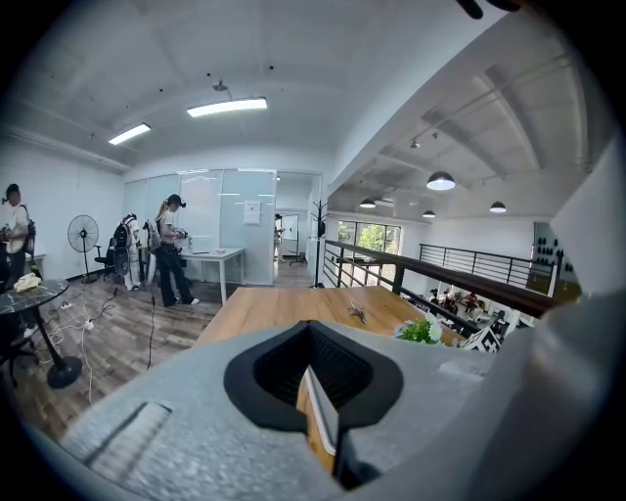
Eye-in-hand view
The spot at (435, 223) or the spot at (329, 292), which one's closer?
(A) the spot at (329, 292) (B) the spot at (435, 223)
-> A
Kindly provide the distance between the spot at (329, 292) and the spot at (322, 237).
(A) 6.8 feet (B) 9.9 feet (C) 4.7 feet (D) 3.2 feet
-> A
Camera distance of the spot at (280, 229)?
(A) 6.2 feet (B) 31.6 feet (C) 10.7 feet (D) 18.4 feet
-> D
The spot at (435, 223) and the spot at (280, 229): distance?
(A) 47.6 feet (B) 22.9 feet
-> B
